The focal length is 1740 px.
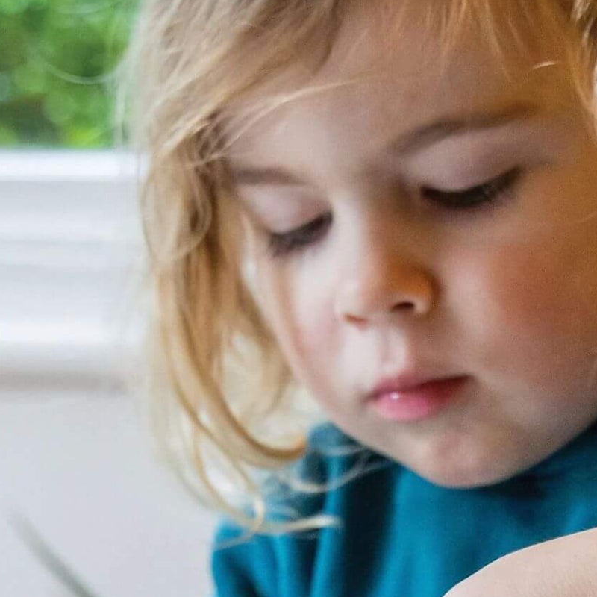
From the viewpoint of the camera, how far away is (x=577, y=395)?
0.75 meters

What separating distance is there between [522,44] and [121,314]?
0.56m

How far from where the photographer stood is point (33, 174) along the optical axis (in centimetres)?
161

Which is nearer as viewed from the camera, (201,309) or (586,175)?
(586,175)

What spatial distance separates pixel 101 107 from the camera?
5.57 ft

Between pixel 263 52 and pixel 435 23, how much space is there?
0.07 metres

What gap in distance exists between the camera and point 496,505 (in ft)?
2.70

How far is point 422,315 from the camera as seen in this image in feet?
2.31

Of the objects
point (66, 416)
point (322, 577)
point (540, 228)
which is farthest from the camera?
point (66, 416)

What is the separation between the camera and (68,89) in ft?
5.59

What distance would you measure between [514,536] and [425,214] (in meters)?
0.19

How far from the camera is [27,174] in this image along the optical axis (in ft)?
5.28

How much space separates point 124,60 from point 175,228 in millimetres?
124

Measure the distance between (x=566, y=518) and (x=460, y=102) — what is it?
0.72ft

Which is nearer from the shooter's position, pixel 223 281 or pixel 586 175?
pixel 586 175

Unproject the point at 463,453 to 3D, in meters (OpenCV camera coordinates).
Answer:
(0.07, 0.07, 0.75)

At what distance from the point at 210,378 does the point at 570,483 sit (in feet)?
0.75

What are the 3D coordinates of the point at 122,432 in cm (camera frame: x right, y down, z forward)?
(-15, 11, 144)

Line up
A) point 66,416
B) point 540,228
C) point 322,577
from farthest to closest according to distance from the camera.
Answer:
point 66,416 → point 322,577 → point 540,228

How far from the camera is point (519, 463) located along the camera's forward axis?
0.77 m

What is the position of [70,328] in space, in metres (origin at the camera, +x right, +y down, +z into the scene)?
(-0.19, 0.03, 1.46)

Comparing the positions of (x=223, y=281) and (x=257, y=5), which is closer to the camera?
(x=257, y=5)

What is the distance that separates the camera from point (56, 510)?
1.45 meters
